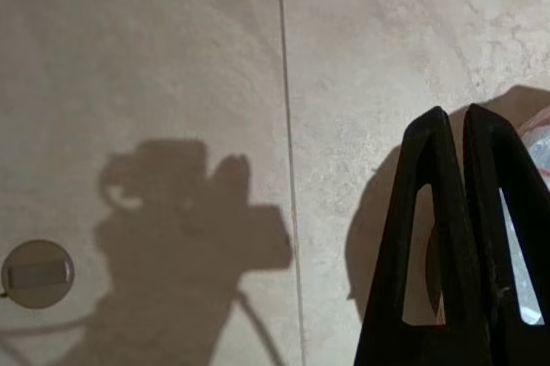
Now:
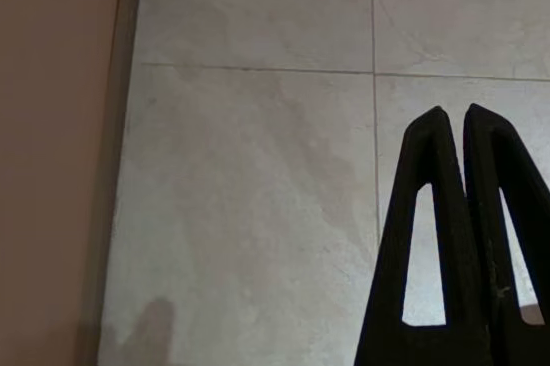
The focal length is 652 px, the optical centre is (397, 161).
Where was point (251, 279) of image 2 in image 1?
[121, 83]
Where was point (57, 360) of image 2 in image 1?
out of view
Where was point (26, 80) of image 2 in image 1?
out of view
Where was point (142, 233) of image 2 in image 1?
out of view
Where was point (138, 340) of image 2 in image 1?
out of view
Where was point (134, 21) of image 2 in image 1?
out of view
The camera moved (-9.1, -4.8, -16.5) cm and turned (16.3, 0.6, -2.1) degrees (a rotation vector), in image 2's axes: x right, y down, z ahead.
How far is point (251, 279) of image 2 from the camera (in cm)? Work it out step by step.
Match in image 1: (121, 83)
Lens distortion: small
Corrected for the turn = (121, 83) rotated by (-16.3, -0.6, 2.1) degrees = (111, 259)
Disparity in x = 111 - 251 = -140 px
Pixels from centre = 111 - 397 = -286 px
Depth = (focal length × move right - pixels from centre × move ahead) / disparity = (652 × (-9.1) - (-286) × (-16.5)) / (-140) = (-5933.2 - 4719) / (-140) = -10652.2 / (-140) = 76.1 cm
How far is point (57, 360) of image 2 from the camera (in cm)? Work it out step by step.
Match in image 1: out of view, so can't triangulate
Depth ≈ 60.3 cm
